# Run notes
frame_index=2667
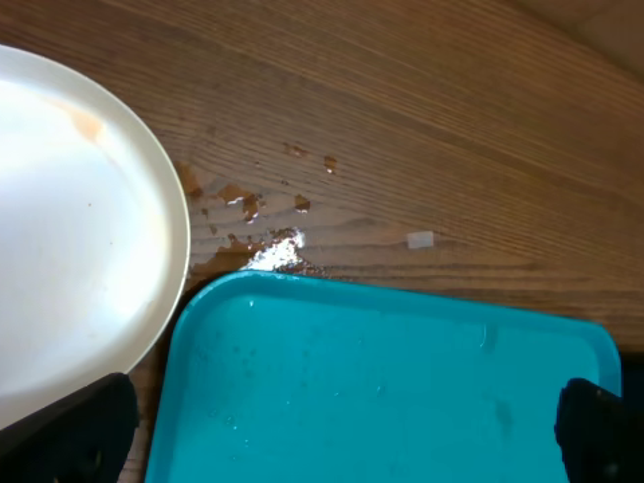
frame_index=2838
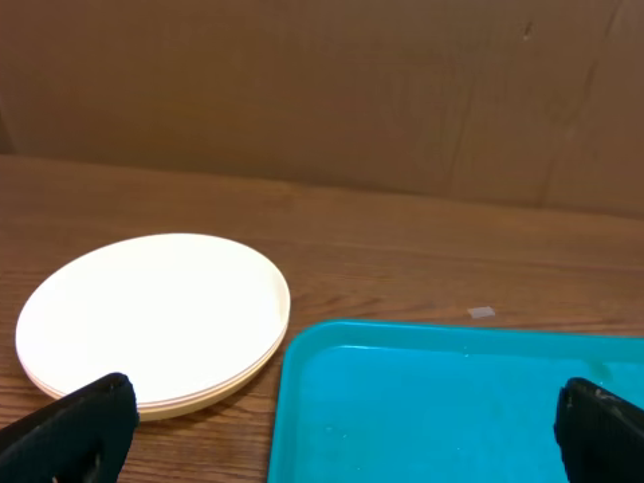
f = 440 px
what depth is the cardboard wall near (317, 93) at 0.554 m
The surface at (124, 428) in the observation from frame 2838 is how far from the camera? 0.094 m
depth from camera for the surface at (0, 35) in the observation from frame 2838 0.555 m
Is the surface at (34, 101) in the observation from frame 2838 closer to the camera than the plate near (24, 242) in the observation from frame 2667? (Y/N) N
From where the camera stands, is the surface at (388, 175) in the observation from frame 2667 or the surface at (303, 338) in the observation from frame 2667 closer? the surface at (303, 338) in the observation from frame 2667
